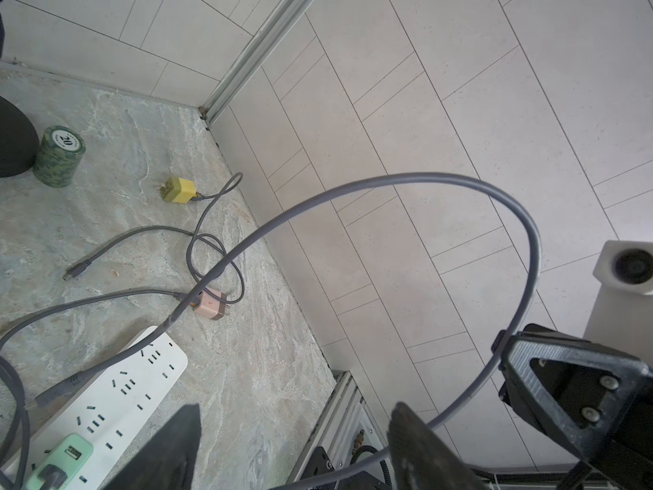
- Would the centre of the photo get closer to the white power strip if the white power strip were nudged slightly rightward?
= yes
- In a top-bottom mirrored copy of this photo, which side shows the white power strip, right or left?
= left
- If the robot shifts sideways to the camera's right, does it go away from or toward the green charger?
= away from
